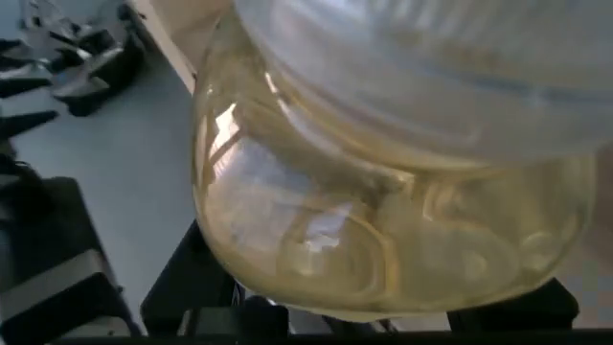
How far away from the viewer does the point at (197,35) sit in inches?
about 36.9 inches
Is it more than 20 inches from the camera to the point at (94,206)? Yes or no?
yes
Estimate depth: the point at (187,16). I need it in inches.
about 36.4 inches
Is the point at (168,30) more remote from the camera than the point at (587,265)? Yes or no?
yes
